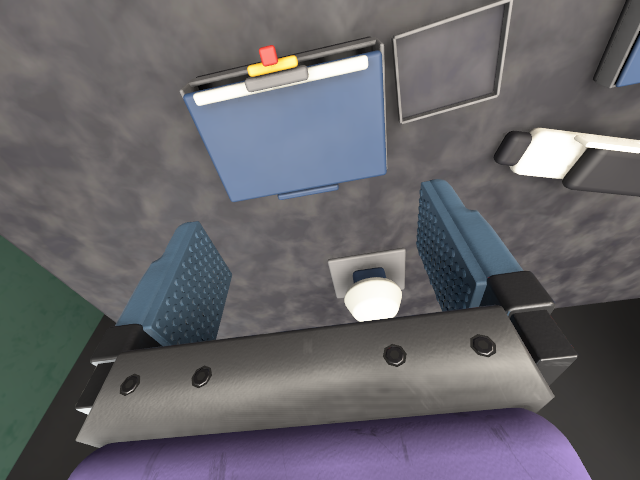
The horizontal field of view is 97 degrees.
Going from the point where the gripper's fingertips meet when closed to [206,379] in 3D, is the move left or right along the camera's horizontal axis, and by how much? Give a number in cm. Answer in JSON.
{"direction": "left", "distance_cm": 2.2}

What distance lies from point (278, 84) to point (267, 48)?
2.7 cm

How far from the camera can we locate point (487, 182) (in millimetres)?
383

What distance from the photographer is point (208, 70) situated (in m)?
0.282

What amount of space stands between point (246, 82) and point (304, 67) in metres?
0.048

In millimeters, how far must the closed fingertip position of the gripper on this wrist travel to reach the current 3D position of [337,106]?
171

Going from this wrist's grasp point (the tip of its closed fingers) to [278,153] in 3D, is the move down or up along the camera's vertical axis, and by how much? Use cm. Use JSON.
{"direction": "up", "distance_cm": 8.4}

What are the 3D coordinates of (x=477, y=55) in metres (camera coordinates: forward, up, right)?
(0.276, 0.180, 0.154)

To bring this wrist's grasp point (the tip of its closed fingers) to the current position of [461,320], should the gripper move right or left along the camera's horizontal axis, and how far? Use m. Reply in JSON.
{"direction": "right", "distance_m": 0.034}

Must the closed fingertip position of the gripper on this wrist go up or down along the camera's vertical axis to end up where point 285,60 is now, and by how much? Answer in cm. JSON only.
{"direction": "up", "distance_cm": 13.4}

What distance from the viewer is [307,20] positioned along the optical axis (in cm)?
25.7

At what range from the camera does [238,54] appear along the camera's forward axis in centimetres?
27.4

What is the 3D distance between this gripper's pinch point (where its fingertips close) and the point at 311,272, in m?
0.373

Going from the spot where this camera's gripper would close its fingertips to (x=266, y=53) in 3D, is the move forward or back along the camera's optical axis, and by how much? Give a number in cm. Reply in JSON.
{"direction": "forward", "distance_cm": 7.4}

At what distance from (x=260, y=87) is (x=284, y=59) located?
0.029m

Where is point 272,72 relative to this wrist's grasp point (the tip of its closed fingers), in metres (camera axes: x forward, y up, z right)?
(0.095, 0.131, -0.035)

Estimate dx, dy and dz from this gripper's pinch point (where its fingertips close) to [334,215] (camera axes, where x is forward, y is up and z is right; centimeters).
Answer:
(28.2, 3.3, 2.4)

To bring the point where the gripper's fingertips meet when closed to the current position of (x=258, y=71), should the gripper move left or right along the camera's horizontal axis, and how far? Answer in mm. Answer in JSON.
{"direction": "left", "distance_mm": 45}

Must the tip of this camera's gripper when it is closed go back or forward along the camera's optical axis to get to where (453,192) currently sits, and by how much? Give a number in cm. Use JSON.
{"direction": "back", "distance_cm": 2.7}

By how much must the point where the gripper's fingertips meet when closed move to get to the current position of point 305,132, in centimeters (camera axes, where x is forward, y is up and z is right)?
(13.8, 10.0, -1.1)
